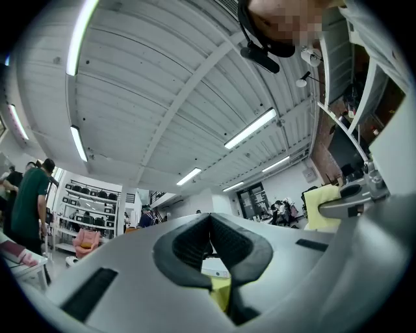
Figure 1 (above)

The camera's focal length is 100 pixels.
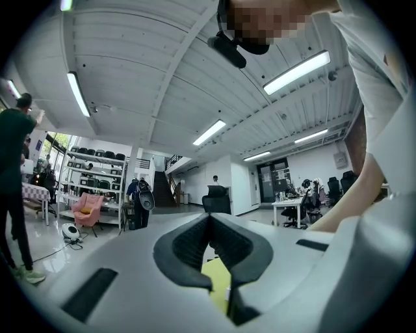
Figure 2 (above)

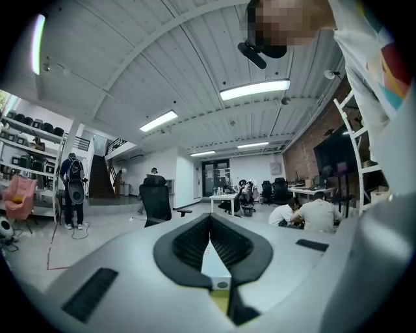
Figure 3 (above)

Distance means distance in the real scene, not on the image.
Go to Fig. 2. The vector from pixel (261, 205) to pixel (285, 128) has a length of 4.13 metres.
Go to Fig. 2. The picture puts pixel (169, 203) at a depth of 5.07 metres.
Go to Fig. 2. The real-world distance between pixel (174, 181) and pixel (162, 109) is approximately 4.94 metres.
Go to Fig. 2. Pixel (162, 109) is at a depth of 1.91 metres.
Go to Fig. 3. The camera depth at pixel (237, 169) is 5.13 metres.
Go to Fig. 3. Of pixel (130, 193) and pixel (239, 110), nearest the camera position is pixel (239, 110).
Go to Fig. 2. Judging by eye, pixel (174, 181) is 6.14 metres from the camera.
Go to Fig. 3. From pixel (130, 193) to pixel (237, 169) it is 6.08 metres.
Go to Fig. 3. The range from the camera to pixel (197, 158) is 5.60 metres.
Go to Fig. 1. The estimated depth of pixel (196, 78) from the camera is 1.05 metres.
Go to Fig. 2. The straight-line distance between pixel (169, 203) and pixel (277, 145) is 5.93 metres.
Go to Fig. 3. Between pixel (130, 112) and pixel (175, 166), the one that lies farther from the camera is pixel (175, 166).
